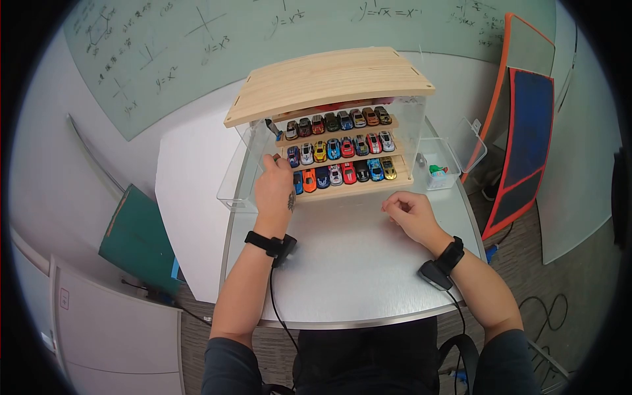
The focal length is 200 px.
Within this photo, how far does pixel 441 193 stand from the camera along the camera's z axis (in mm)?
416

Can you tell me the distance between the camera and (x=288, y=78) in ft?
1.00

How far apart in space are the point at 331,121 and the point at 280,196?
219 mm

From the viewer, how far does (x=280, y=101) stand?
0.27 meters

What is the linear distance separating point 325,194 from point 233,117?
0.26 metres

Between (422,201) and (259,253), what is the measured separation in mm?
297

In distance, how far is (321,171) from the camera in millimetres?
473

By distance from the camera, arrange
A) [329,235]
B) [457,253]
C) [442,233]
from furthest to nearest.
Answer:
1. [329,235]
2. [442,233]
3. [457,253]

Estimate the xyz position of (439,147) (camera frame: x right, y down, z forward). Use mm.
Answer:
(334, -144, 475)

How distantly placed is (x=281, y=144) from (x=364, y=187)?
0.707ft

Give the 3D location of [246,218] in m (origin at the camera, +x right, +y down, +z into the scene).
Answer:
(-0.185, 0.049, 0.493)

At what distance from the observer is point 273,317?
1.146 ft

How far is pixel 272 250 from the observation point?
0.34 m

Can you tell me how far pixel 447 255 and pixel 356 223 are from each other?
0.20 meters

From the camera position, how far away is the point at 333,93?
0.25 m

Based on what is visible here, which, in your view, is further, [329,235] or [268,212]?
[329,235]

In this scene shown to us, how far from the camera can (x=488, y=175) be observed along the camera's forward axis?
3.320 ft

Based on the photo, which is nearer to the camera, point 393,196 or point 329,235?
point 393,196

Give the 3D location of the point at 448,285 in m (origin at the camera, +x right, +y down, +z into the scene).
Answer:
(0.233, 0.154, 0.285)

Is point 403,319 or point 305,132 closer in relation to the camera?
point 403,319

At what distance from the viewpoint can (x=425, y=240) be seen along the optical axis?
318 mm

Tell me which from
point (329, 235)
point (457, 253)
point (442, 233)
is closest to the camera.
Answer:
point (457, 253)

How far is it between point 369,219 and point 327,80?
0.28 m
